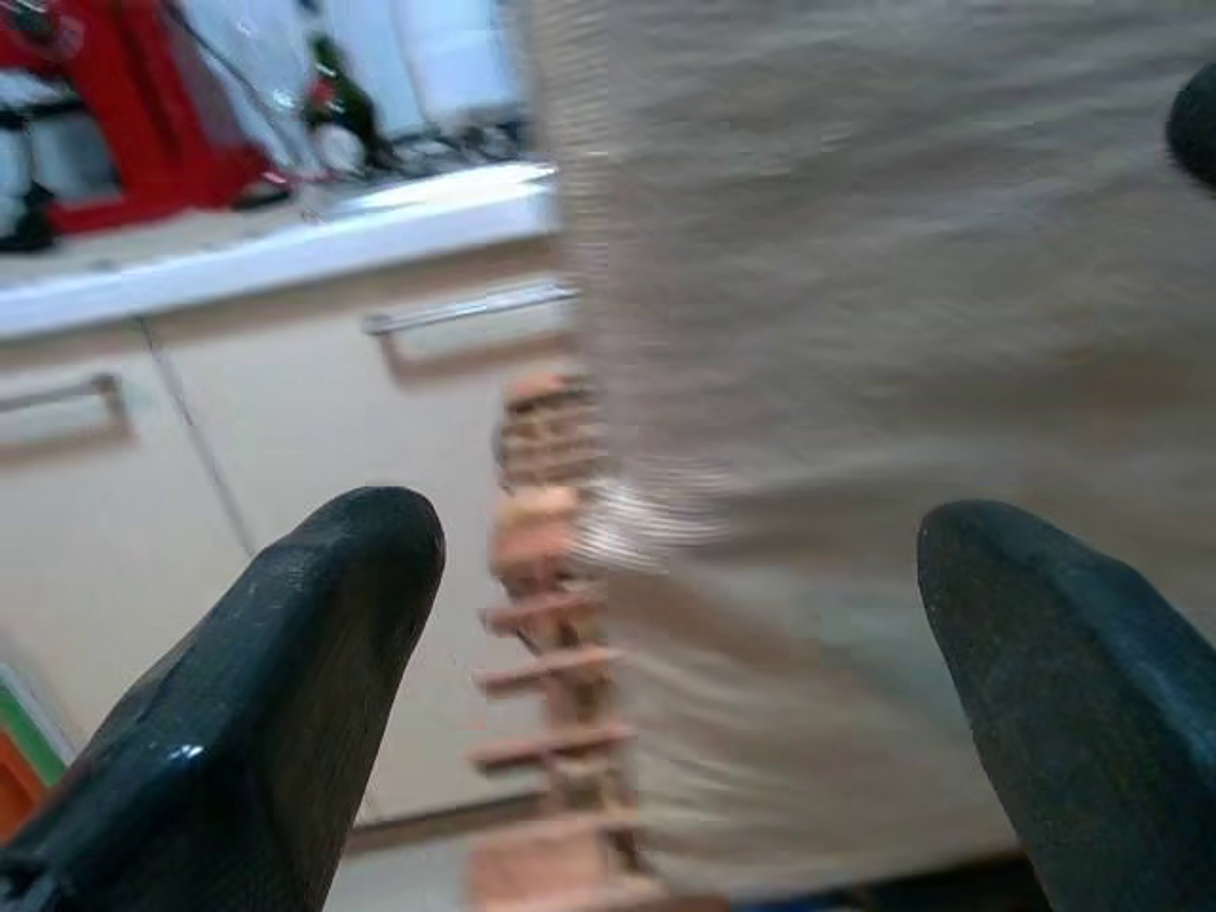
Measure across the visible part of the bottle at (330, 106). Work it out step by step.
Physical span ~ 7.9 cm
Endpoints: (305, 116), (365, 93)
Span in the image = sqrt((365 - 305)**2 + (116 - 93)**2) = 64 px
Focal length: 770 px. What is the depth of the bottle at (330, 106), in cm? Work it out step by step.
Depth = focal length * physical span / span in the image = 770 * 7.9 / 64 = 95.0 cm
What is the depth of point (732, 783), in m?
0.227
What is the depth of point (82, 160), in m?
0.928
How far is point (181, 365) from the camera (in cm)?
66.7
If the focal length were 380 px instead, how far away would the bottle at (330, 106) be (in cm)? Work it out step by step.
Depth = focal length * physical span / span in the image = 380 * 7.9 / 64 = 46.9 cm
